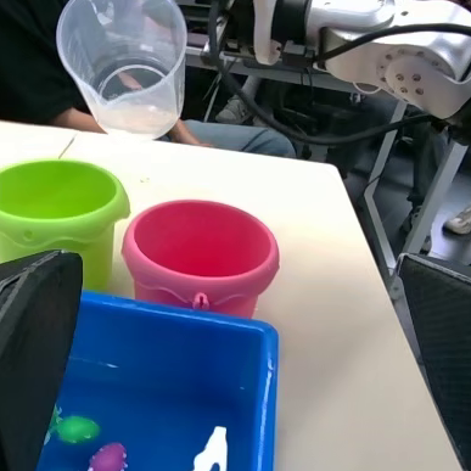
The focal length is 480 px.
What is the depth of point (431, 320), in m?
0.088
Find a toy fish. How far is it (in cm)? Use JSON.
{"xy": [108, 465], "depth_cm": 24.6}
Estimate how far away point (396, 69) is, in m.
0.297
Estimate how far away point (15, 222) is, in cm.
32.0
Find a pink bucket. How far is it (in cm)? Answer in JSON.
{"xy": [235, 252], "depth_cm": 37.3}
